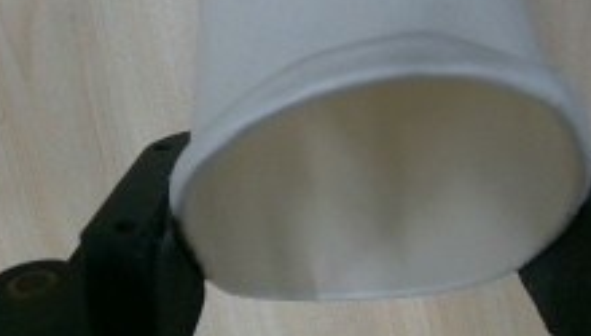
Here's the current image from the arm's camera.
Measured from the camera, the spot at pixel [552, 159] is 70 millimetres away.
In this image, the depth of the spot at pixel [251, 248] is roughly 82 millimetres.
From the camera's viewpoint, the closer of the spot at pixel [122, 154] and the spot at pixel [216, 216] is the spot at pixel [216, 216].
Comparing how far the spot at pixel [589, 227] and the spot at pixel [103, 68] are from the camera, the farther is the spot at pixel [103, 68].
